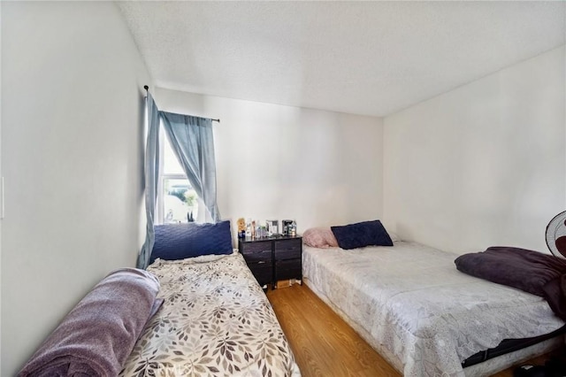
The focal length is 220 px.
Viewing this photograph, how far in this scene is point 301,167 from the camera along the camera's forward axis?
3393 millimetres

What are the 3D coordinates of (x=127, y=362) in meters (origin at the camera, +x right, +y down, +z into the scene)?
(-0.68, 0.76, 0.96)

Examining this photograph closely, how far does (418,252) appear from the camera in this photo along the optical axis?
276 cm

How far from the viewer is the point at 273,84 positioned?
2633mm

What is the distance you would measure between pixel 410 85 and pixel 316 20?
5.43 feet

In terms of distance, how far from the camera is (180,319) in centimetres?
129

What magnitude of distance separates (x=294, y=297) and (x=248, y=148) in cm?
205

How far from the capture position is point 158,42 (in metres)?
1.90

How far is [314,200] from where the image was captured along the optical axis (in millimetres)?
3451

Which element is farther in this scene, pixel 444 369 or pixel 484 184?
pixel 484 184

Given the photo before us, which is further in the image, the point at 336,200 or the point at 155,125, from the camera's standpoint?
the point at 336,200

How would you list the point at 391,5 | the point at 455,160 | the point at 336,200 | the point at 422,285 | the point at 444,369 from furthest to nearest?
1. the point at 336,200
2. the point at 455,160
3. the point at 422,285
4. the point at 391,5
5. the point at 444,369

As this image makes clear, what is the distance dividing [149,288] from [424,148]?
3.57 meters

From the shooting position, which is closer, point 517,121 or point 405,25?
point 405,25

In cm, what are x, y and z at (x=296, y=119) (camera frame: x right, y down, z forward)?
(21, -107, 337)

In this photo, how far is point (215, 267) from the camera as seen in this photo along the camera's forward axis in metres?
2.19

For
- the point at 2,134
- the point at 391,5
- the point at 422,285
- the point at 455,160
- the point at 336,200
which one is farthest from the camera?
the point at 336,200

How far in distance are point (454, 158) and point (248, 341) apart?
3080mm

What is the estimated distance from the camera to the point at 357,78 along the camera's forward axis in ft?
8.11

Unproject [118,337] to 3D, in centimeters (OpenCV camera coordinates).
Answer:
(-65, 59, 87)

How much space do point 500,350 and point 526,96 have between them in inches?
90.2

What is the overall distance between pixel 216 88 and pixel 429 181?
3.12 m

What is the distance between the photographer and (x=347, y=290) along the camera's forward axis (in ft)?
6.97
